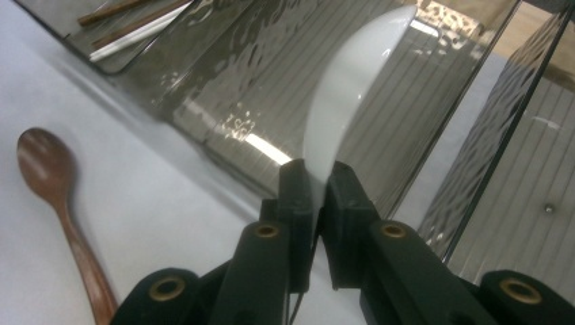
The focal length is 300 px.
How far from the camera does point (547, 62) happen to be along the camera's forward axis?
0.183 metres

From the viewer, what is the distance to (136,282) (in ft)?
0.735

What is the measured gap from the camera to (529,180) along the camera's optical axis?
0.233 metres

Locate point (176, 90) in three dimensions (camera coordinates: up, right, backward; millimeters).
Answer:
(47, -71, -190)

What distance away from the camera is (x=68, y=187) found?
0.242 meters

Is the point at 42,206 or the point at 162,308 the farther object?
the point at 42,206

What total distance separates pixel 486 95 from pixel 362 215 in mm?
250

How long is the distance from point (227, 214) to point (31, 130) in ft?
0.597

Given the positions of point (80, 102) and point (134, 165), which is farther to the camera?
point (80, 102)

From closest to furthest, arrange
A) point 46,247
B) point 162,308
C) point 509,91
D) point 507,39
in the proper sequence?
point 162,308 → point 509,91 → point 46,247 → point 507,39

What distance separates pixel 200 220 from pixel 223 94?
0.104 m

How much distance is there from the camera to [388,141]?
248 millimetres

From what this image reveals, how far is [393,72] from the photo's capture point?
268mm

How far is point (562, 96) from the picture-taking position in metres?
0.254

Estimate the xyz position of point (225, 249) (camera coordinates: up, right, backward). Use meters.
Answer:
(-0.068, -0.048, -0.229)

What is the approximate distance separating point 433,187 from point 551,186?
0.301 feet

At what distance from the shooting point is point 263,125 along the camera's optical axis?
25.8 centimetres
